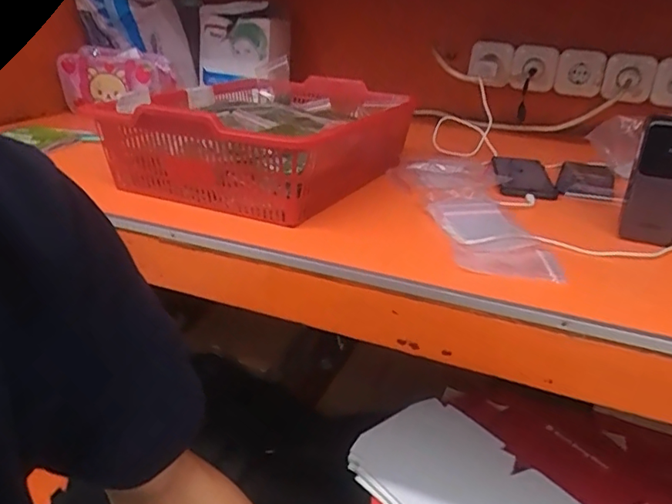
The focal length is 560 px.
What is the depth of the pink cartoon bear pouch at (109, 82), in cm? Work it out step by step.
Endpoints: (60, 83), (166, 59)
Physical size: about 21.0 cm
Size in pixels = sqrt((166 - 60)^2 + (83 - 59)^2) = 109 px
Distance from the camera = focal length * physical size / size in pixels = 560 * 21.0 / 109 = 107.9 cm
